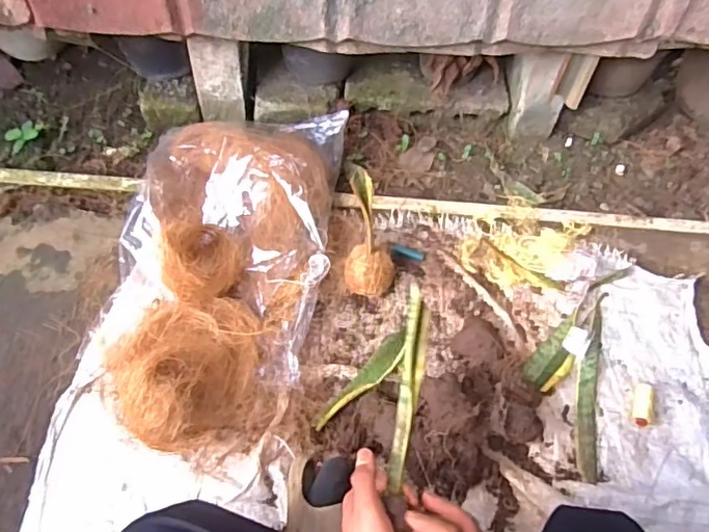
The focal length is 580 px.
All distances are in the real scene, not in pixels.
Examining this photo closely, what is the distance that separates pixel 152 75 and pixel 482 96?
1.938 ft

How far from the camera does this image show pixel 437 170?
1020 mm

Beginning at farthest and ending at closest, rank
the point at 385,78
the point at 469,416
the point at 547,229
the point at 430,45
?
the point at 385,78
the point at 547,229
the point at 430,45
the point at 469,416

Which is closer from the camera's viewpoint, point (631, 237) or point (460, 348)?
point (460, 348)

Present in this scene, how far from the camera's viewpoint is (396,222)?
95.5 centimetres

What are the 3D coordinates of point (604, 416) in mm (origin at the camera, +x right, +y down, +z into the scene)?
(346, 208, 806)

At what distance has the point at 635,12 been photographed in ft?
2.432

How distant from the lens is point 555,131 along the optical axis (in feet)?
3.494

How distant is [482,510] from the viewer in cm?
72.7

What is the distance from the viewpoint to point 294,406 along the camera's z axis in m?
0.770

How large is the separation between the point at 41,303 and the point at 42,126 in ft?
1.194

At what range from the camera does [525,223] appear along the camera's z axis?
955 millimetres

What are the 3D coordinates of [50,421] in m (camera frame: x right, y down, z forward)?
(-0.396, 0.202, 0.751)

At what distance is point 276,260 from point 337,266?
102 mm

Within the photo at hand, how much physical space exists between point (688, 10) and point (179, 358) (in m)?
0.776

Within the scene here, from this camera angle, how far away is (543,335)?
86.9 cm

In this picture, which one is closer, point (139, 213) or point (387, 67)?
point (139, 213)

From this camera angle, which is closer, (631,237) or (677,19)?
(677,19)

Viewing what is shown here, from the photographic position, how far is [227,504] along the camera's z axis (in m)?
0.700

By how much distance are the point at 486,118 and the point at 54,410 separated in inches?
32.75

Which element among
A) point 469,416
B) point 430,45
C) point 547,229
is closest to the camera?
point 469,416

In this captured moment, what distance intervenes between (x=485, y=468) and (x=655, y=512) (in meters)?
0.220

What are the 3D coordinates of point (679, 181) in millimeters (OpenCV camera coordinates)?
(579, -151, 1038)
